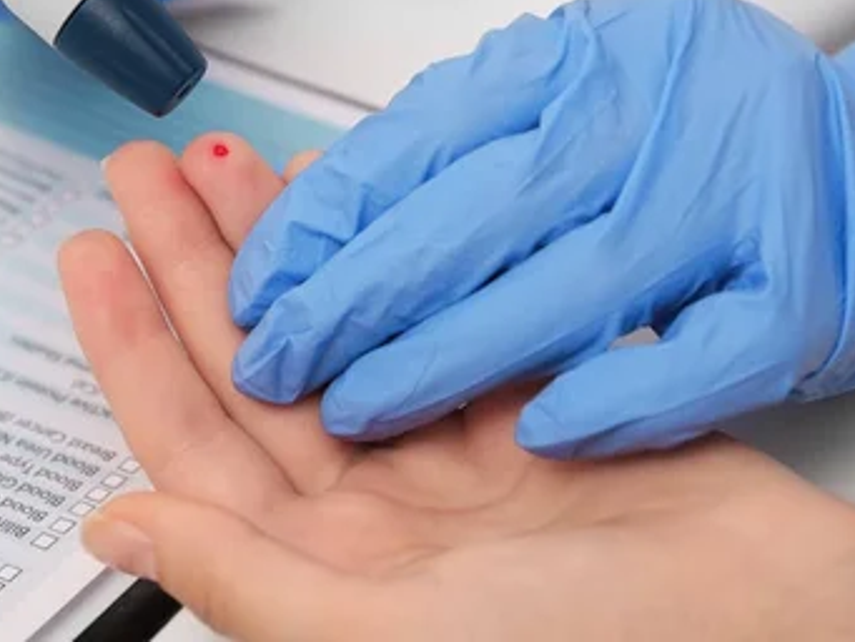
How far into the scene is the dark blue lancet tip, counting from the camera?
approx. 43.9 cm

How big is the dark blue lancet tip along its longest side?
approx. 2.6 cm

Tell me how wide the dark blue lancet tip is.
approx. 1.8 cm

